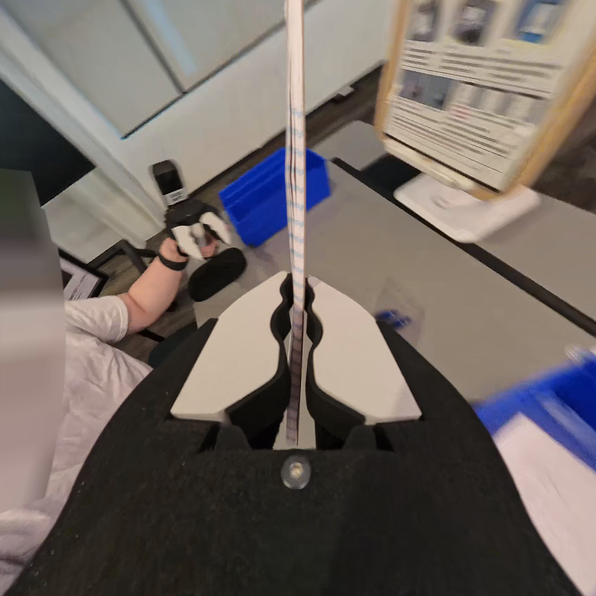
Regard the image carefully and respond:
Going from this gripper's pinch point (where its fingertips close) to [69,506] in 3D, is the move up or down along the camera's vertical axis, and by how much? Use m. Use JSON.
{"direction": "down", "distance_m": 0.049}

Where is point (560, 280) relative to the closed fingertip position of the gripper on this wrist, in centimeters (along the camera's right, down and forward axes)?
(40.2, -1.7, 24.0)

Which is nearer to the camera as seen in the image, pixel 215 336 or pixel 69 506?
pixel 69 506

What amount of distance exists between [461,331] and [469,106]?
32.4 centimetres

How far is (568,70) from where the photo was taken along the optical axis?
24.7cm

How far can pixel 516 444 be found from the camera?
0.999 feet

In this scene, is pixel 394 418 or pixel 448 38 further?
pixel 448 38

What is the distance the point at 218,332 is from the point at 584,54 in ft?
1.345

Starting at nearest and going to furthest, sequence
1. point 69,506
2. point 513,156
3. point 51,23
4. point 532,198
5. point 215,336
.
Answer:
point 69,506, point 215,336, point 513,156, point 532,198, point 51,23

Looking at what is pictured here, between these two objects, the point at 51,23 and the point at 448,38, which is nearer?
the point at 448,38

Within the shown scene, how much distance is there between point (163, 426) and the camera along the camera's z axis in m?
0.059

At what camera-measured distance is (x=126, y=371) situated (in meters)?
0.509

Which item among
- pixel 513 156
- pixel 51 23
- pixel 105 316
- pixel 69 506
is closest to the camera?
pixel 69 506

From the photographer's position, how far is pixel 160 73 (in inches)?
86.06

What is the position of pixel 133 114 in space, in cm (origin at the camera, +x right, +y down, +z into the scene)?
(-150.1, -168.3, 228.8)

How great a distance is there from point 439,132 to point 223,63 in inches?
111.84

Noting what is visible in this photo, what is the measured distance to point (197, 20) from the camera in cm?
207.7

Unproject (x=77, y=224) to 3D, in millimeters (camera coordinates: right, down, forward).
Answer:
(-2299, -769, 2610)

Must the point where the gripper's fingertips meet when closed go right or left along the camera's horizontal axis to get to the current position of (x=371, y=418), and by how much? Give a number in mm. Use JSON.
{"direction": "right", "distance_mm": 19}

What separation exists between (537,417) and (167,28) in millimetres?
3218

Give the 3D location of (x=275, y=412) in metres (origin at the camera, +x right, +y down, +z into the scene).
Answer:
(-0.007, 0.035, 0.076)

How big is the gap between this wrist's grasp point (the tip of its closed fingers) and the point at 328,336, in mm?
62

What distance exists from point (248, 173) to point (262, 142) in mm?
2475

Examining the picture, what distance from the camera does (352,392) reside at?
6.8 centimetres

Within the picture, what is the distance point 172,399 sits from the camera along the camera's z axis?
65 millimetres

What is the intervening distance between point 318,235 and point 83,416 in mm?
590

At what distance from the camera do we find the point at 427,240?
51.3 cm
